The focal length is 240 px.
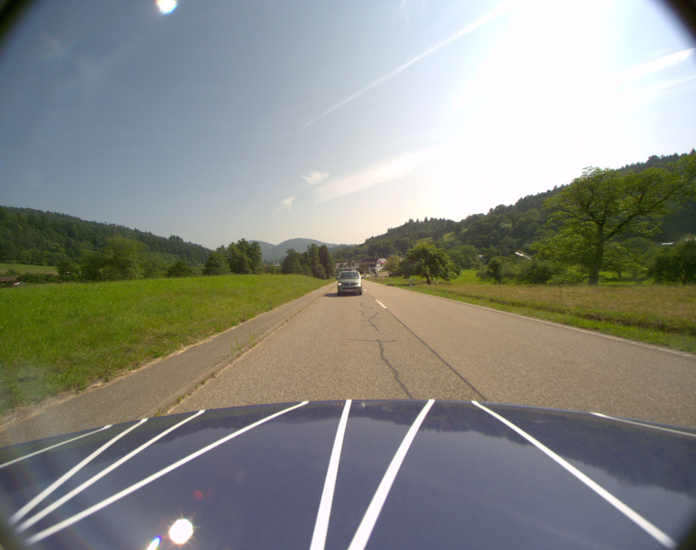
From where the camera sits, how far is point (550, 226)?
927 inches

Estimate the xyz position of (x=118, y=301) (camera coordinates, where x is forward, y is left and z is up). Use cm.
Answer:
(769, 726, -76)

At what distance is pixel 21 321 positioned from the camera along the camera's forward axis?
5065 millimetres

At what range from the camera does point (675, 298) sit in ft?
29.1

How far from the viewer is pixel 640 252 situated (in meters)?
19.6

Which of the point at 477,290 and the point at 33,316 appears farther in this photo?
the point at 477,290

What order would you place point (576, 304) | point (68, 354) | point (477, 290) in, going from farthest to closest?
1. point (477, 290)
2. point (576, 304)
3. point (68, 354)

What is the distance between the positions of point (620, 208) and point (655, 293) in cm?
1580

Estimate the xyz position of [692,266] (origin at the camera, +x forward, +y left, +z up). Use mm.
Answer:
(36706, -51464, 1658)

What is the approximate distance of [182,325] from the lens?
6843 millimetres

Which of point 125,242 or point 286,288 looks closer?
point 286,288

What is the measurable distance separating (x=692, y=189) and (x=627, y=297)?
54.2ft

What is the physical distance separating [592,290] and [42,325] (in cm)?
2093

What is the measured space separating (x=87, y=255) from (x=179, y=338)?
9998 cm

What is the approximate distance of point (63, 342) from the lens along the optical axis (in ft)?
14.9

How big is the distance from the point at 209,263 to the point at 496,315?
278 feet

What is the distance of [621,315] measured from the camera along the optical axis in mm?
7548

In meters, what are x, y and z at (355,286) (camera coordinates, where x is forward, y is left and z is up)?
(19.38, -0.49, -0.67)

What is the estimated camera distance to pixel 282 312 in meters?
11.1

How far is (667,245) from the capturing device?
41.0 metres

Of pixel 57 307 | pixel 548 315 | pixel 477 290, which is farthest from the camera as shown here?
pixel 477 290

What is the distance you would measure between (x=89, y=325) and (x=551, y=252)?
3419cm

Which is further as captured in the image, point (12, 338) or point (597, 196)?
point (597, 196)
